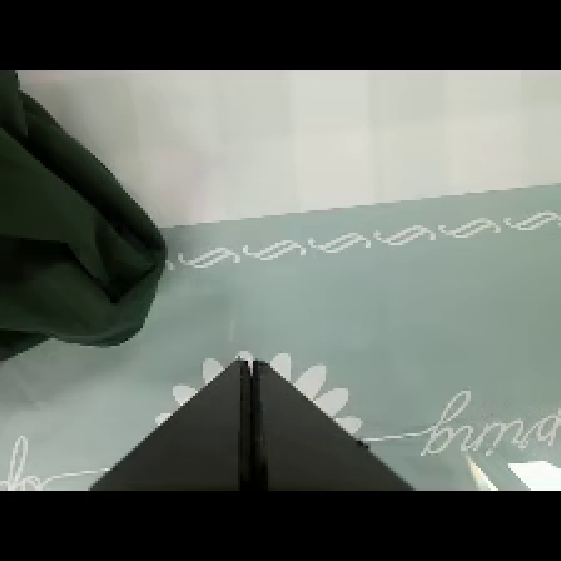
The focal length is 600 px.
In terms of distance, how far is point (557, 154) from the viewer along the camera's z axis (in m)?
0.315

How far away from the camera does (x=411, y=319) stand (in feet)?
1.086

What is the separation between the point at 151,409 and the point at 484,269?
19.9 cm

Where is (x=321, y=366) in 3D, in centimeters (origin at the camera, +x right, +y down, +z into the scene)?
(3.3, 4.3, 33.5)

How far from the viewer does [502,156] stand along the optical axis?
1.030 feet

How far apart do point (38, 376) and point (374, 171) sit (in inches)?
8.35

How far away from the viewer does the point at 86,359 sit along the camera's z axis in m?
0.329

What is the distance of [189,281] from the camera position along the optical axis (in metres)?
0.322

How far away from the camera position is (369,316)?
1.082ft

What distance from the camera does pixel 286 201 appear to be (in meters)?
0.315

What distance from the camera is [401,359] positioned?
1.100ft

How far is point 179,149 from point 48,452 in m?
0.184

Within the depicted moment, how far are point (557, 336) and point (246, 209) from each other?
187 mm

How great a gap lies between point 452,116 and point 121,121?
0.169 m

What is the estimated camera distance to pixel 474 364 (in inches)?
13.28

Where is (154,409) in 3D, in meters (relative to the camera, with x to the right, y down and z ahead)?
(-0.060, 0.067, 0.336)

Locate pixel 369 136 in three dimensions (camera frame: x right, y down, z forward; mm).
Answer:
(55, -79, 310)
